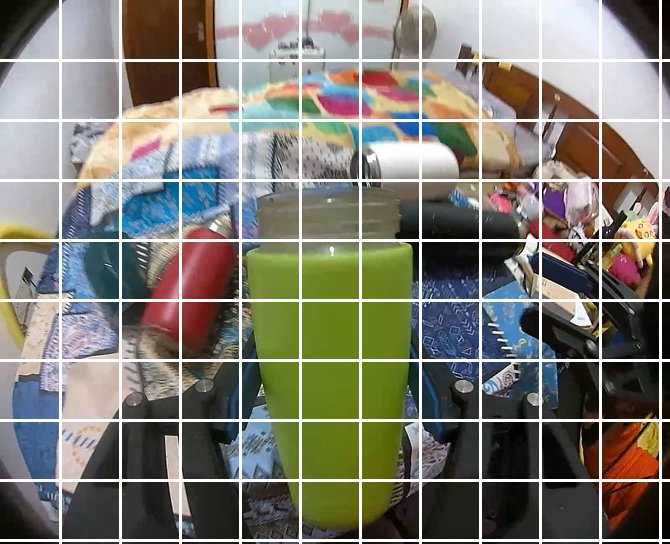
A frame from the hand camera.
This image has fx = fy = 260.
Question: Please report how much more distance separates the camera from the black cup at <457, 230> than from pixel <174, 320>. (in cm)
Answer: 7.7 centimeters.

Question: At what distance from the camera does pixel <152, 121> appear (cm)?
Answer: The camera is 51.1 centimeters from pixel <152, 121>.

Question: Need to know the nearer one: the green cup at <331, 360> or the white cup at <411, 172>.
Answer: The green cup, I think.

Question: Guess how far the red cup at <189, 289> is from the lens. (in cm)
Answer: Looks like 18.3 centimeters.

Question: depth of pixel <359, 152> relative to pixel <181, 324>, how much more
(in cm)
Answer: Around 13.8 centimeters, I think.

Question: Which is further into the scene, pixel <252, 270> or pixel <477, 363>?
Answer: Pixel <477, 363> is more distant.

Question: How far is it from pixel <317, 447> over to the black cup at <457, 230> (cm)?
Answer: ~23.3 centimeters

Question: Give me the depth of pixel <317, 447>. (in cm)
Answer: The camera is 8.0 centimeters from pixel <317, 447>.

